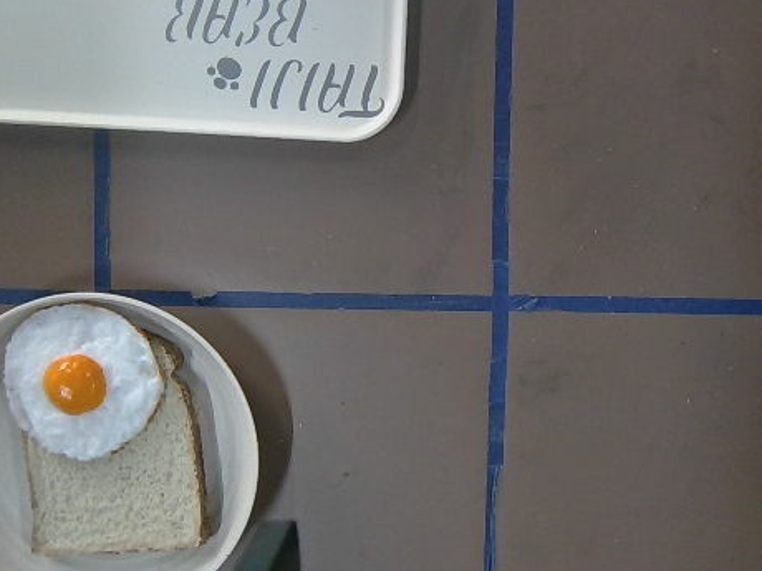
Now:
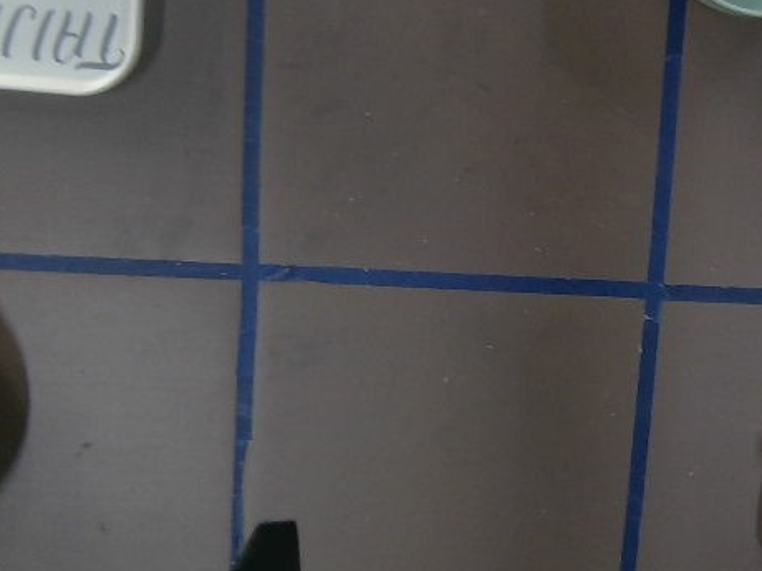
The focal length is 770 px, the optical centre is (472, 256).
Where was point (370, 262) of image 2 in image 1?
[613, 289]
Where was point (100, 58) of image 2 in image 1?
[361, 107]
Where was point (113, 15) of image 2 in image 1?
[373, 66]
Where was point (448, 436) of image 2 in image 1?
[690, 455]
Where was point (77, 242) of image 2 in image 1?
[337, 280]
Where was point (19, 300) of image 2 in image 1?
[282, 336]
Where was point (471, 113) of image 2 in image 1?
[707, 146]
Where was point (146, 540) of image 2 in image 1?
[400, 566]
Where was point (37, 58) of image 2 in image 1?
[303, 108]
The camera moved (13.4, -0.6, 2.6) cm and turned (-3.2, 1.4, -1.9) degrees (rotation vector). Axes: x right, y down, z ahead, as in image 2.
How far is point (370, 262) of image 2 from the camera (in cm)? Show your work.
Match in image 1: (613, 289)
Lens distortion: small
Without the rotation = (613, 289) rotated by (3.2, -1.4, 1.9) degrees = (593, 250)
Parallax in x = 593 - 370 = 223 px
Pixels from centre = 593 - 472 = 121 px
Depth = (focal length * move right - pixels from centre * move ahead) / parallax = (770 * 13.4 - 121 * 2.6) / 223 = (10318 - 314.6) / 223 = 10003.4 / 223 = 44.9 cm
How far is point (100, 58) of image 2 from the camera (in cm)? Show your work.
Match in image 1: (361, 107)
Lens distortion: small
Without the rotation = (361, 107) rotated by (3.2, -1.4, 1.9) degrees = (346, 57)
Parallax in x = 346 - 100 = 246 px
Pixels from centre = 346 - 472 = -126 px
Depth = (focal length * move right - pixels from centre * move ahead) / parallax = (770 * 13.4 - (-126) * 2.6) / 246 = (10318 - (-327.6)) / 246 = 10645.6 / 246 = 43.3 cm
